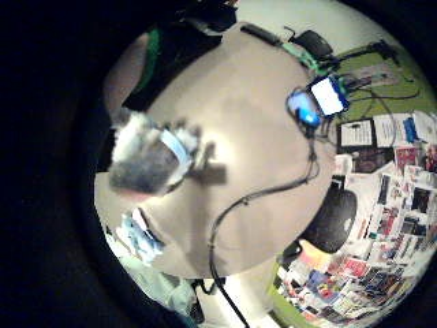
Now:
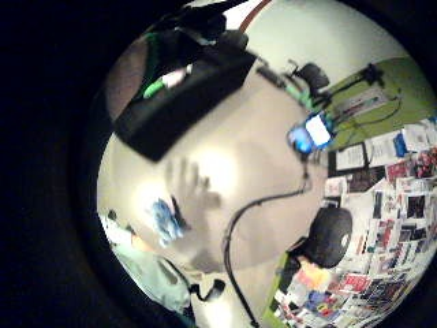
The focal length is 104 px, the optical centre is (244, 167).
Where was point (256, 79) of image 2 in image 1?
[240, 37]
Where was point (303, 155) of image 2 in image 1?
[309, 128]
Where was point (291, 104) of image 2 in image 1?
[289, 64]
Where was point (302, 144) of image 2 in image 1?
[307, 113]
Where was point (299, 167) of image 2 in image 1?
[304, 144]
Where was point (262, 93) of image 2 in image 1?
[250, 50]
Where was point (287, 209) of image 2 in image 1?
[290, 200]
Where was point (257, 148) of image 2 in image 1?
[244, 121]
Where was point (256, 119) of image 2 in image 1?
[239, 81]
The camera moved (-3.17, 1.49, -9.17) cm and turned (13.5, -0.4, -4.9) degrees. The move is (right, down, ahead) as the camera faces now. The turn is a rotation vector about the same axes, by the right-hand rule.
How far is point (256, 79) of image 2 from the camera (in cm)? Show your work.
Match in image 1: (240, 37)
Lens distortion: too large to triangulate
Depth ≈ 33.3 cm
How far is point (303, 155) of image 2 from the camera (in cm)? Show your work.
Match in image 1: (309, 128)
Lens distortion: too large to triangulate
Depth ≈ 35.0 cm
